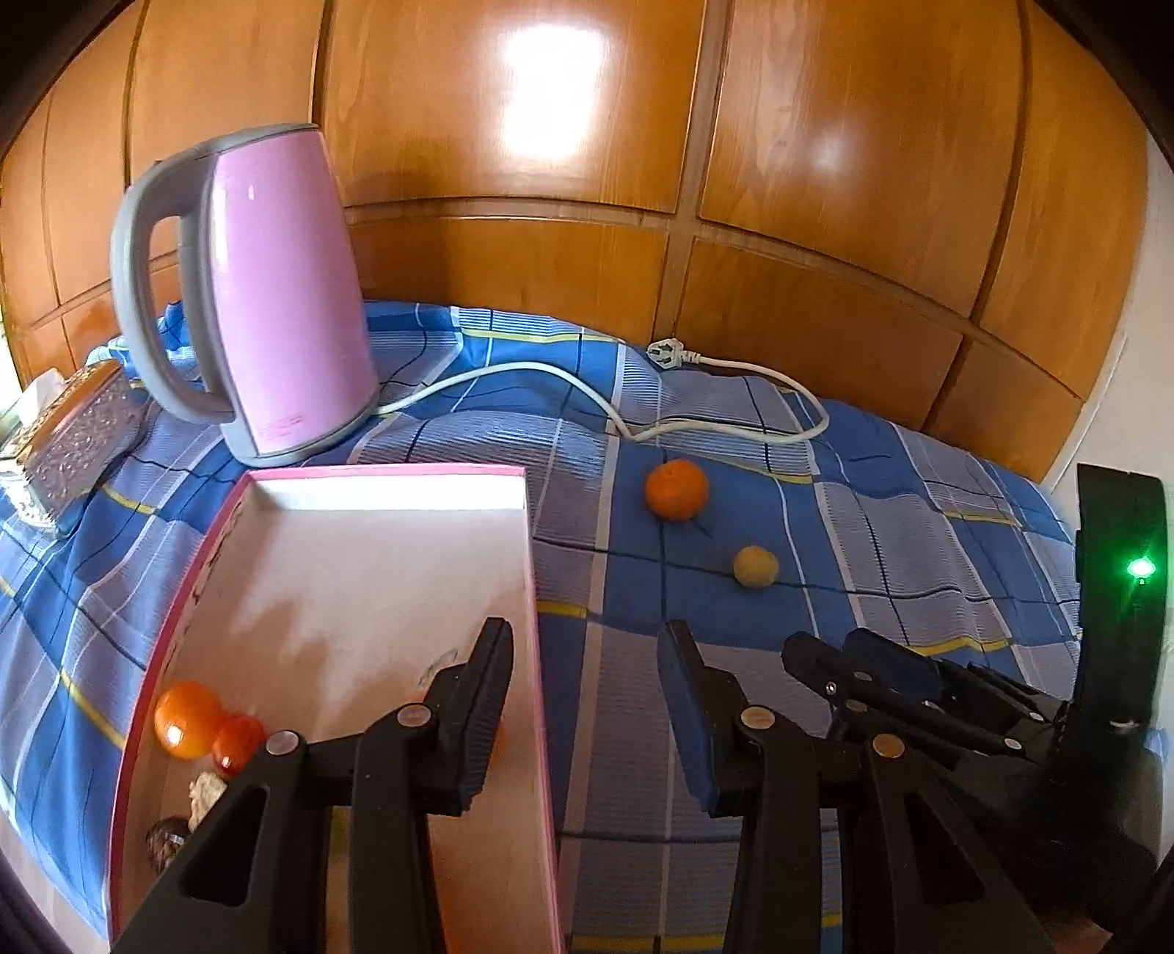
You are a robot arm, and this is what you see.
A vertical line sweeps across the photo from left to right. Which does it reach last, the grey handle or the orange fruit located at (674, 488)?
[A] the orange fruit
[B] the grey handle
A
If a cord tied at the lens exactly reached the grey handle, would it be too short for the small red tomato located at (238, 740)?
[A] yes
[B] no
B
If a robot sorting these two by position mixed up its rule and ordered them right-to-left instead of left-to-right, which comes first, the grey handle or the orange fruit located at (674, 488)?
[A] the grey handle
[B] the orange fruit
B
Tapping the pink-rimmed shallow white tray located at (323, 597) on its right edge sends it which way, away from the centre or toward the centre of the image?
[A] toward the centre
[B] away from the centre
B
If a printer prints this photo starting from its bottom edge, which of the small red tomato located at (238, 740) or the orange fruit located at (674, 488) gets printed first?
[A] the orange fruit
[B] the small red tomato
B
Which fits the blank to make this true, closer to or farther from: 'the small red tomato located at (238, 740) is ___ the camera than the grey handle'?
[A] closer to
[B] farther from
A
